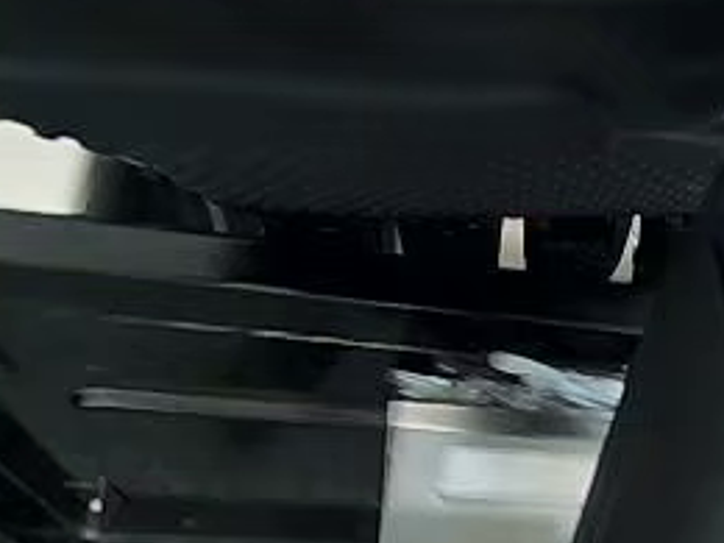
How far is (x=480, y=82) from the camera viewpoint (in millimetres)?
55

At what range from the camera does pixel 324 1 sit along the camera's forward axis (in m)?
0.053

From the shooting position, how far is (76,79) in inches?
2.41

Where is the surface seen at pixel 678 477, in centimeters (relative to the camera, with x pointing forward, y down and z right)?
(5.4, 1.4, 2.2)

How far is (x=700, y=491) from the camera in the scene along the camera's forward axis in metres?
0.053

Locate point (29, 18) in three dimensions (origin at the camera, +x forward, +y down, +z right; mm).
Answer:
(57, -15, -19)

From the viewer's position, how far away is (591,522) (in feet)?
0.208

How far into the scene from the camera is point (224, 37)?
0.057 metres

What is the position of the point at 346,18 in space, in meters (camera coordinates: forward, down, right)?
(0.054, -0.015, -0.001)

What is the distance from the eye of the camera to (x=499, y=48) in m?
0.053

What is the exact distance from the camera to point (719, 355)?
52 millimetres

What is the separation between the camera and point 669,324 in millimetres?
57
